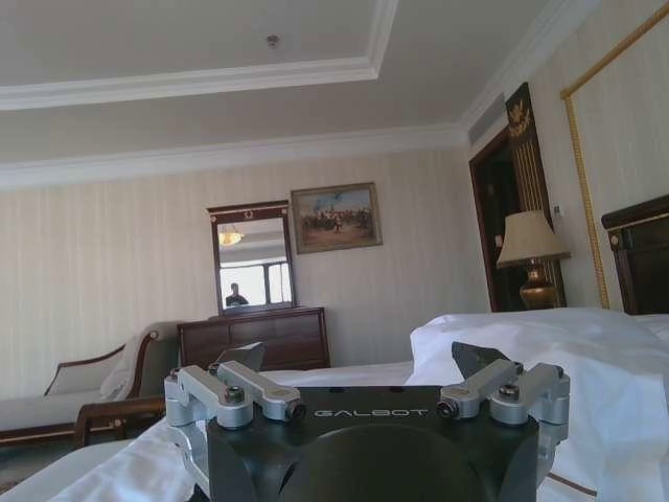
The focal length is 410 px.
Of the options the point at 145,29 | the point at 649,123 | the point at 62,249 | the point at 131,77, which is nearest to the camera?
the point at 649,123

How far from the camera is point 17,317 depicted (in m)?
3.673

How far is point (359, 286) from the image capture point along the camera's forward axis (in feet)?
12.686

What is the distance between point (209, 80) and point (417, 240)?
88.73 inches

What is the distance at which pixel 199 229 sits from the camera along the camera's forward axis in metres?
3.857

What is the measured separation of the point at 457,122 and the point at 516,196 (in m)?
1.044

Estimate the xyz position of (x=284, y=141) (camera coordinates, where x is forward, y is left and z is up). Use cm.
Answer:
(398.5, 49.7, 111.5)

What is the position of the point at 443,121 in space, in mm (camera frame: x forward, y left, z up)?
(4015, -1050, 1320)

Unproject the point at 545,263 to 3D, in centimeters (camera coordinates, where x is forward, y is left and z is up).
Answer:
(284.9, -145.0, -4.2)

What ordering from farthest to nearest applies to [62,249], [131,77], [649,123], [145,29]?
1. [62,249]
2. [131,77]
3. [145,29]
4. [649,123]

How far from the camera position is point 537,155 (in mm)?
2838

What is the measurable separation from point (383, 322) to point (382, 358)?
32.3 centimetres

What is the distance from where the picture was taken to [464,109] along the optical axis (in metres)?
3.778

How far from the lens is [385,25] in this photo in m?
2.552

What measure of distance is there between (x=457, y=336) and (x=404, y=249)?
3.304 metres

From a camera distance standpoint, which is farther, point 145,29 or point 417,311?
point 417,311

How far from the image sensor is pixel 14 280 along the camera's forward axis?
12.172ft

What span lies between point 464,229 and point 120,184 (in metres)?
3.303

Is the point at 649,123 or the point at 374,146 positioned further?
the point at 374,146

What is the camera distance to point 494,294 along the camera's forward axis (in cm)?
377.0

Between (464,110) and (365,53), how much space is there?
4.249 feet

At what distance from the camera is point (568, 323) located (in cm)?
78.5

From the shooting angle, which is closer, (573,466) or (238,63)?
(573,466)
